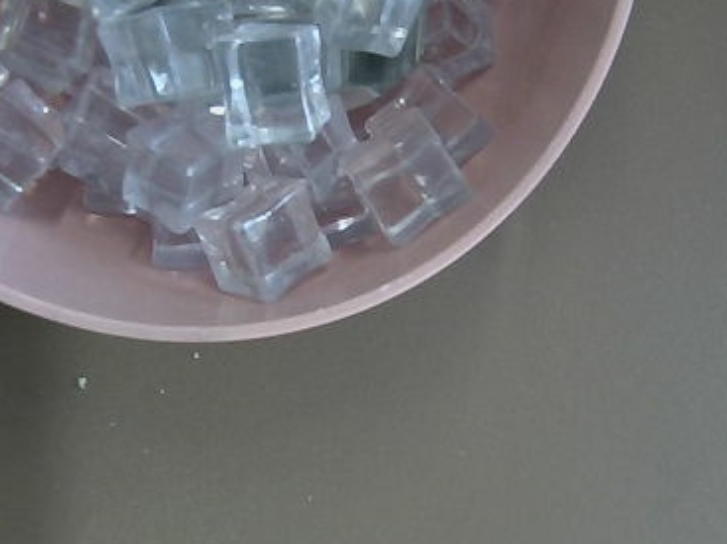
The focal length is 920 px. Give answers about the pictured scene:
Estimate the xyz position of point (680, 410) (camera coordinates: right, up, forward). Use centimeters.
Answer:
(11.2, -4.9, 32.3)

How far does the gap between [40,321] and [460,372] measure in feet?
0.458

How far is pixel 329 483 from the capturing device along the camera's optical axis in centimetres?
30.9

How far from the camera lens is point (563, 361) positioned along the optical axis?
1.037ft

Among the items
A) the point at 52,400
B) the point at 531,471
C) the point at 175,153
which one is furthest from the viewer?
the point at 531,471

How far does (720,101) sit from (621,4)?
12.3cm

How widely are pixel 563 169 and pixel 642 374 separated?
0.255 ft

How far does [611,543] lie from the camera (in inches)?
12.73

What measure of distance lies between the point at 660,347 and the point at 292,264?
0.510 feet

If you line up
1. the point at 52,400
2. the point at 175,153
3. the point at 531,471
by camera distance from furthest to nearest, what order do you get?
the point at 531,471, the point at 52,400, the point at 175,153

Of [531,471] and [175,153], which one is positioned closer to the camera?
[175,153]

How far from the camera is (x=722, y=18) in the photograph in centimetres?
31.4

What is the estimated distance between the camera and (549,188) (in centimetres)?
31.1

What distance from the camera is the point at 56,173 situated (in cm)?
25.4

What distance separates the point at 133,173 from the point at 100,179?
0.021m

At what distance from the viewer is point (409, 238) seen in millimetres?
229

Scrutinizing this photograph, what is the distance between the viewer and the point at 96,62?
235 millimetres

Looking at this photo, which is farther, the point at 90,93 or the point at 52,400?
the point at 52,400

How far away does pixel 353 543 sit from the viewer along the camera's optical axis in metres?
0.312

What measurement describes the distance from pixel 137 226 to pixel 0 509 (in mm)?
111

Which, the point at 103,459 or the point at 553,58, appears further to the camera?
the point at 103,459

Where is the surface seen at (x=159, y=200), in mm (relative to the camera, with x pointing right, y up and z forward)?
(-50, 17, 226)

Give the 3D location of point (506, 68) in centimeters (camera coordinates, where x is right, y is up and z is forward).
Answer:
(3.9, 5.6, 25.6)
